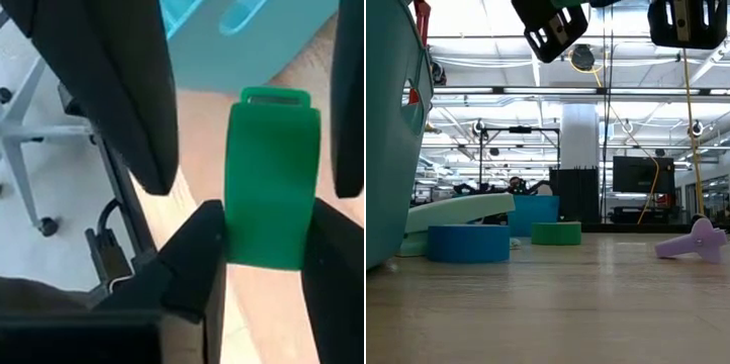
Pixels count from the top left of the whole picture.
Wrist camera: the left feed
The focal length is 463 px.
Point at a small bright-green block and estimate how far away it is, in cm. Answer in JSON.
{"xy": [267, 187], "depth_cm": 9.2}
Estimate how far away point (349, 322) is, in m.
0.072
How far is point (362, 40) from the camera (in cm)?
6.7
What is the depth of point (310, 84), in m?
0.273
